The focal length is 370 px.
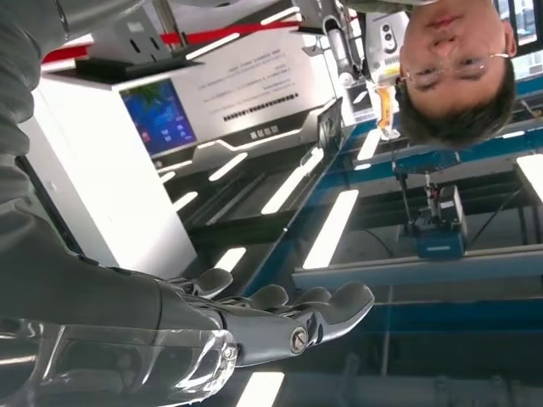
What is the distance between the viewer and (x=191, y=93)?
6.576 m

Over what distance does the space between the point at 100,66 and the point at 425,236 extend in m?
1.751

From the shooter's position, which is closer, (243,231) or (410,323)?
(410,323)

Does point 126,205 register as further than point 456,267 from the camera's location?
Yes

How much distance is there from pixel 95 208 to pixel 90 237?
27.5 centimetres

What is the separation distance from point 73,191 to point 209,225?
150.8 cm

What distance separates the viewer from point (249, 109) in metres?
6.285

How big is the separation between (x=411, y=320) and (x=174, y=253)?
7.411ft

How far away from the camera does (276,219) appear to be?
3561 mm

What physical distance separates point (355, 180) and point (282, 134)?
2402 millimetres

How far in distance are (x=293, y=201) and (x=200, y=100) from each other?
3.587 m

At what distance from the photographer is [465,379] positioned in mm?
1711

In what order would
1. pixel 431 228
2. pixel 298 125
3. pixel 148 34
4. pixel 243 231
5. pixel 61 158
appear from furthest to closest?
pixel 298 125 → pixel 243 231 → pixel 61 158 → pixel 431 228 → pixel 148 34

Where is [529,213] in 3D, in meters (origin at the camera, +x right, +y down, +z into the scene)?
(1.924, 0.073, 2.678)

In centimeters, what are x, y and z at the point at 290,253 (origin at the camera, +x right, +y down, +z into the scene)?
(16.0, 42.2, 305.1)

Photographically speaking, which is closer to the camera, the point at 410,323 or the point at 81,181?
the point at 410,323

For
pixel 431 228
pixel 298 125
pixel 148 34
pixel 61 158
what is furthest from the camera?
pixel 298 125

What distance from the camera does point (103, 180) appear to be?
298.1 centimetres

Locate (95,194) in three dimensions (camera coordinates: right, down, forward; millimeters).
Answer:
(-1395, -70, 2894)

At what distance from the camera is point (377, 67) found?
174.7 cm

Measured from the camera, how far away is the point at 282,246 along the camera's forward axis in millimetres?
2974

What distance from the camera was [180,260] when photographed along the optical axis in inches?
139.94

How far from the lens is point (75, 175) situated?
278.2cm
